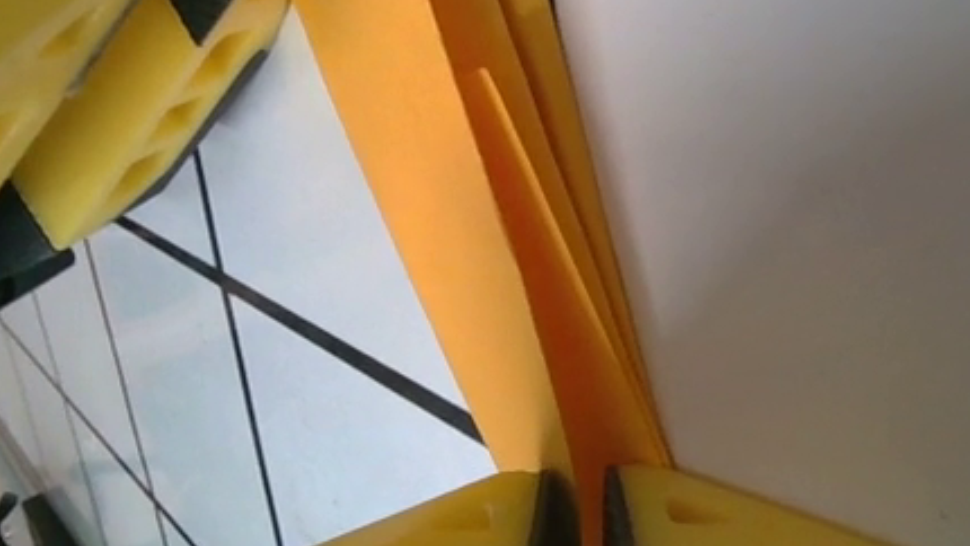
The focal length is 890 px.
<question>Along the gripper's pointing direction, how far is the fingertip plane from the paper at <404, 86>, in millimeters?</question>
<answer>17 mm</answer>
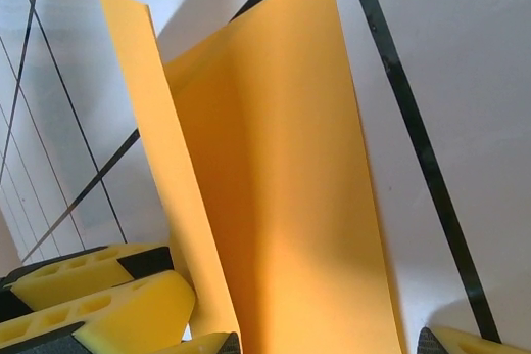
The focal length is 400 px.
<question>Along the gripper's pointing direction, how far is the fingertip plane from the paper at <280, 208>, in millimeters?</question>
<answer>35 mm</answer>
